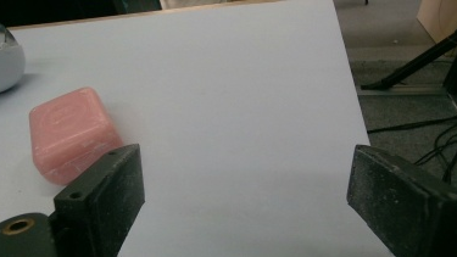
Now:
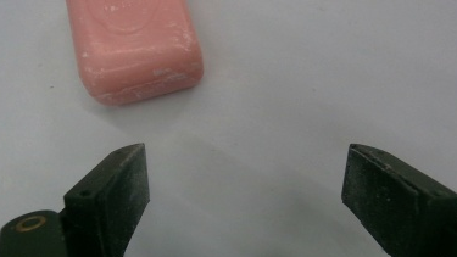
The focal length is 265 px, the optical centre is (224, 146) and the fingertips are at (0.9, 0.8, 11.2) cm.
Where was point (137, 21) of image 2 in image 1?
[71, 123]
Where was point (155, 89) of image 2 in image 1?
[88, 160]
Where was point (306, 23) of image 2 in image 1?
[194, 103]
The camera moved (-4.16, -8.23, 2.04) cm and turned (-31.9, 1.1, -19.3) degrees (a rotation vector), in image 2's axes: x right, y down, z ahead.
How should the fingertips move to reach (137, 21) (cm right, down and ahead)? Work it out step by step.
Match in image 1: (71, 123)
Lens distortion: small
With the camera's turn undone = (71, 123) rotated by (31.9, -1.1, 19.3) degrees = (65, -128)
Disparity in y = -128 - 21 = -149 px
Pixels from centre = -128 - 146 = -274 px
Depth = (focal length · move down - pixels from centre · move ahead) / disparity = (265 · (-8.23) - (-274) · 2.04) / (-149) = (-2180.95 - (-558.96)) / (-149) = -1621.99 / (-149) = 10.9 cm
Right of the camera = (x - centre x) · depth / focal length = (137 - 224) · 10.9 / 265 = -3.6 cm
Down from the camera = (y - centre y) · depth / focal length = (21 - 146) · 10.9 / 265 = -5.1 cm
Offset = (right, down, depth) - fingertips = (-3.6, -5.1, 10.9) - (0.9, 0.8, 11.2) = (-4.5, -5.9, -0.3) cm
Between the fingers? no
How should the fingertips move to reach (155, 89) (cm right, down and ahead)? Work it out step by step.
Match in image 1: (88, 160)
Lens distortion: small
With the camera's turn undone = (88, 160) rotated by (31.9, -1.1, 19.3) degrees = (86, -60)
Disparity in y = -60 - 89 = -149 px
Pixels from centre = -60 - 146 = -206 px
Depth = (focal length · move down - pixels from centre · move ahead) / disparity = (265 · (-8.23) - (-206) · 2.04) / (-149) = (-2180.95 - (-420.24)) / (-149) = -1760.71 / (-149) = 11.8 cm
Right of the camera = (x - centre x) · depth / focal length = (155 - 224) · 11.8 / 265 = -3.1 cm
Down from the camera = (y - centre y) · depth / focal length = (89 - 146) · 11.8 / 265 = -2.5 cm
Offset = (right, down, depth) - fingertips = (-3.1, -2.5, 11.8) - (0.9, 0.8, 11.2) = (-4.0, -3.3, 0.6) cm
Between the fingers? no
